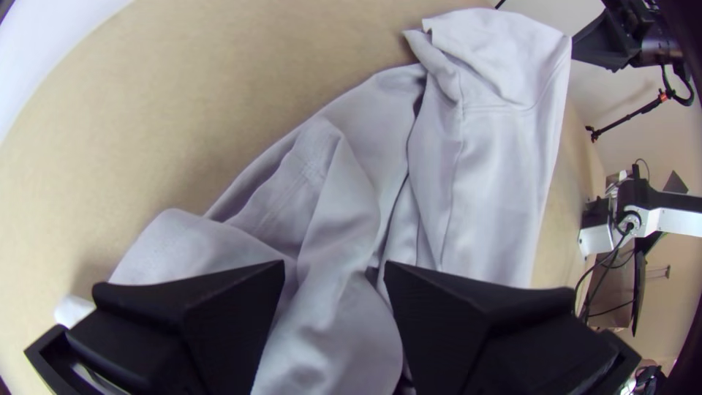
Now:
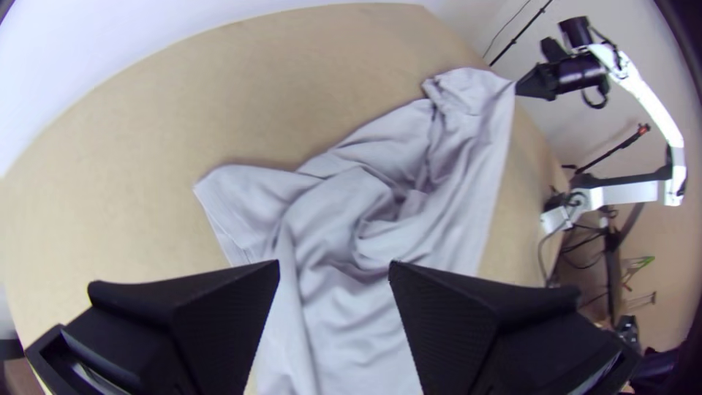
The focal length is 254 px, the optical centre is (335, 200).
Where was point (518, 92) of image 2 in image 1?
[573, 54]
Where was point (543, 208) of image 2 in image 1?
[581, 222]
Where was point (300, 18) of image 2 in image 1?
out of view
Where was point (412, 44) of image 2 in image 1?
out of view
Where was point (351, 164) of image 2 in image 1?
hidden
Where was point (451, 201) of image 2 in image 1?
hidden
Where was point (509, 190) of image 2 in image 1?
[543, 211]
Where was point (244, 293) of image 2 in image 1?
on the gripper
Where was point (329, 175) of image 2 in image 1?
hidden
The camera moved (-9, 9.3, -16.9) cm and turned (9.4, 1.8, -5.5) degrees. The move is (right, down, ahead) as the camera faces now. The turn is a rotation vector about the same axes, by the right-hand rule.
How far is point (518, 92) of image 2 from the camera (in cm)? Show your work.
In image 1: (573, 54)
Lens distortion: too large to triangulate
Depth by eye ≈ 31.5 cm
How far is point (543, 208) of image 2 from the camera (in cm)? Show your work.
In image 1: (581, 222)
Lens distortion: too large to triangulate
Depth by eye ≈ 42.3 cm
